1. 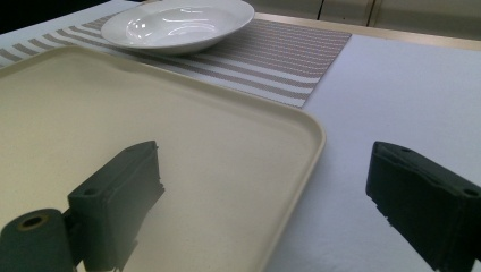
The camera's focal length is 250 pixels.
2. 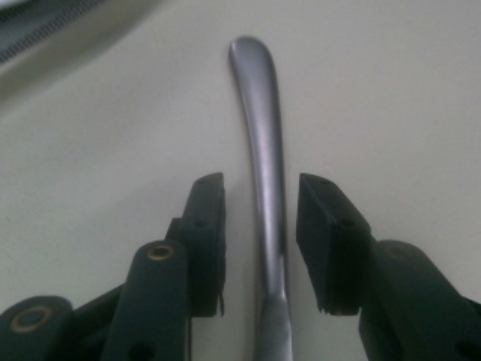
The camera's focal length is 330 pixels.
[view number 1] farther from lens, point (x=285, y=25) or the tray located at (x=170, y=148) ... Point (x=285, y=25)
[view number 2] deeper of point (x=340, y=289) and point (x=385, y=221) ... Point (x=385, y=221)
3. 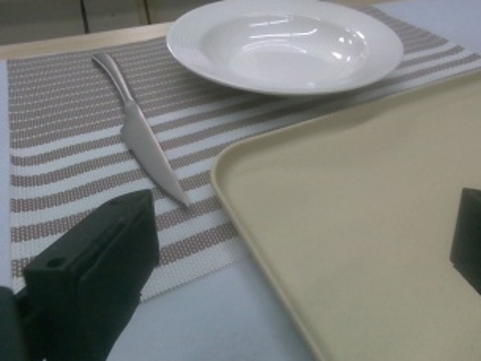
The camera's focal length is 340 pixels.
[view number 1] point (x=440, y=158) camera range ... 7.0 in
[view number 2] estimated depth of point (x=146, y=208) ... 4.7 in
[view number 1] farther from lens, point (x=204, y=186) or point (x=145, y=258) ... Point (x=204, y=186)
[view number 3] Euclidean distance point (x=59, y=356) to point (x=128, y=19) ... 58.1 in
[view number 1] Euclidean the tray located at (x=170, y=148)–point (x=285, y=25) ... 11.4 in
